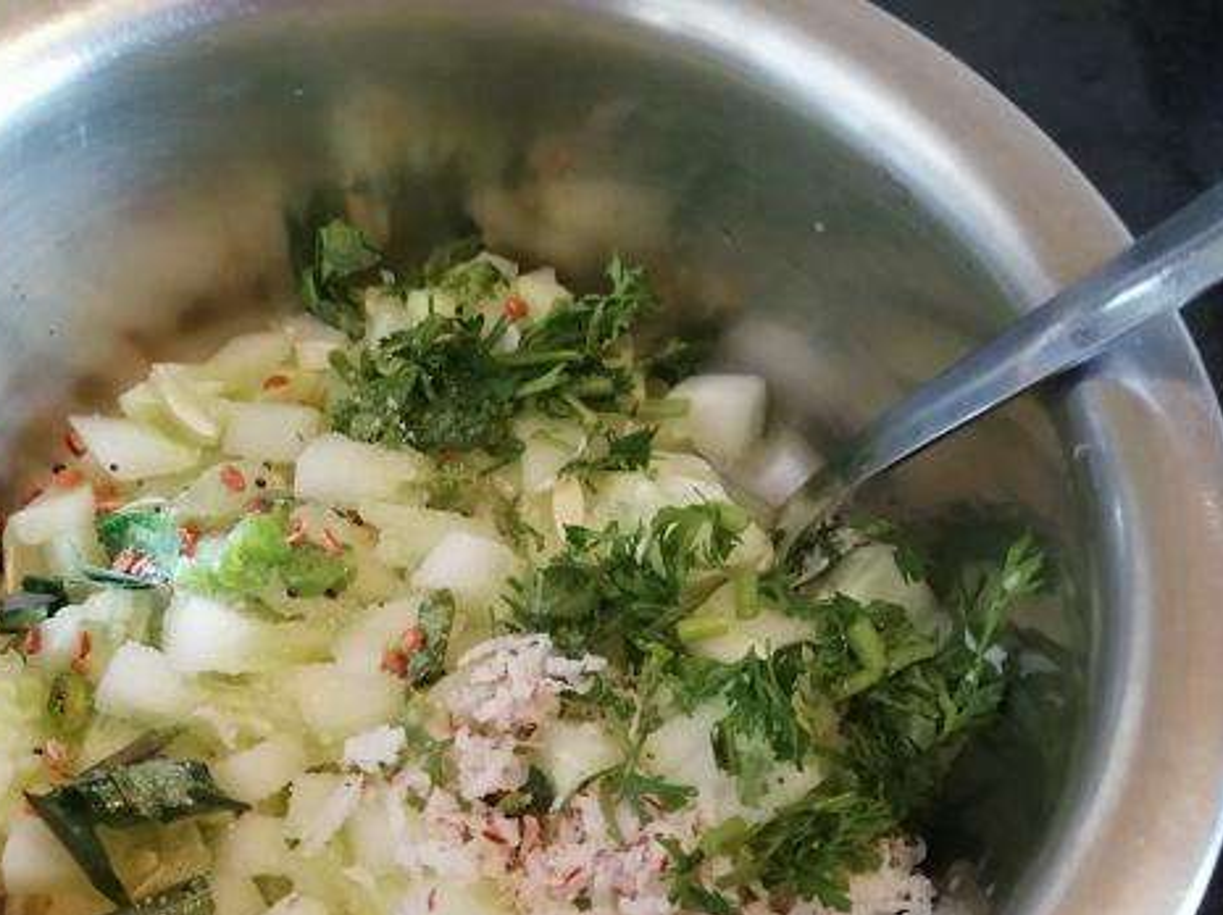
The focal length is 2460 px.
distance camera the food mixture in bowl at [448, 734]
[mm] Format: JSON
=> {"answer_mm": 263}
